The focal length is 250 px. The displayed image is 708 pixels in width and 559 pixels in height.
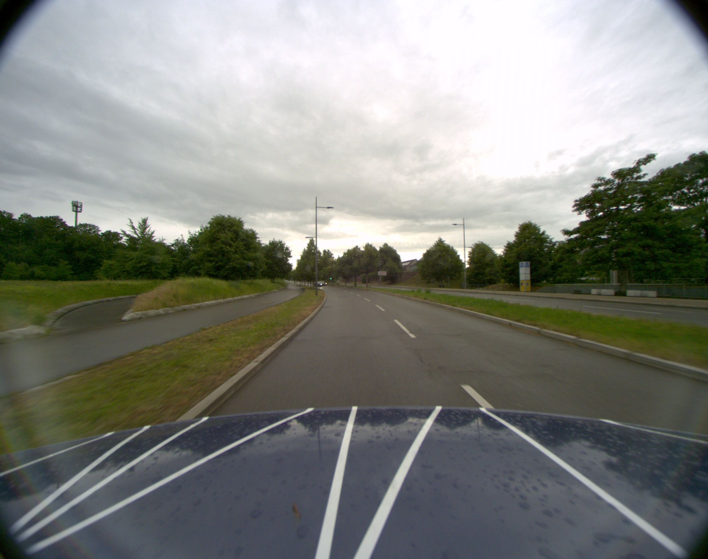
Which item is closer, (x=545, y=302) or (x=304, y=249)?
(x=545, y=302)

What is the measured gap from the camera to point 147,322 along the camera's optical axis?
9250 millimetres

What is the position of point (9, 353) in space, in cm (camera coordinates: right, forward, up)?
(-748, 538, -155)

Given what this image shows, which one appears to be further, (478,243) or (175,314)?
(478,243)

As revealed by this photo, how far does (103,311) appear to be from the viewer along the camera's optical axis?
44.4 feet

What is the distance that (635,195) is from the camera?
759 inches

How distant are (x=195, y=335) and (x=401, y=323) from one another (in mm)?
6699

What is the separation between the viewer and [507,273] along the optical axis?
3325cm

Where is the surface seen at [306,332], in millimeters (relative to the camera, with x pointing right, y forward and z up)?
(-1653, 8321, -1674)

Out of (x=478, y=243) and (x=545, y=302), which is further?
(x=478, y=243)

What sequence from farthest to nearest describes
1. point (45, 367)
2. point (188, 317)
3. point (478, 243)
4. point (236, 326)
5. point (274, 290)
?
1. point (478, 243)
2. point (274, 290)
3. point (188, 317)
4. point (236, 326)
5. point (45, 367)

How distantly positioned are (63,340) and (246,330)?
14.5 feet

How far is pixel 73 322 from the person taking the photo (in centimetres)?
969

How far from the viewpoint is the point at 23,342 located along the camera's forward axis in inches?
237

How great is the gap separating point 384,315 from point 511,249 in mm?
30582

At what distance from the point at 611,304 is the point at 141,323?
74.6 ft

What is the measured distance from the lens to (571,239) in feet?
77.4

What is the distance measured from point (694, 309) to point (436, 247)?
119 ft

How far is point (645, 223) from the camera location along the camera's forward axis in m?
18.0

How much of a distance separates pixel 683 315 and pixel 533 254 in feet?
77.0

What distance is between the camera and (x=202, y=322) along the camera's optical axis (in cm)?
953

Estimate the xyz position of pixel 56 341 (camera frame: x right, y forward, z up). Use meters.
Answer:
(-7.79, 6.47, -1.54)

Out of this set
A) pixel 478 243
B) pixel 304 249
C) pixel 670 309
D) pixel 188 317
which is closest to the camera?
pixel 188 317
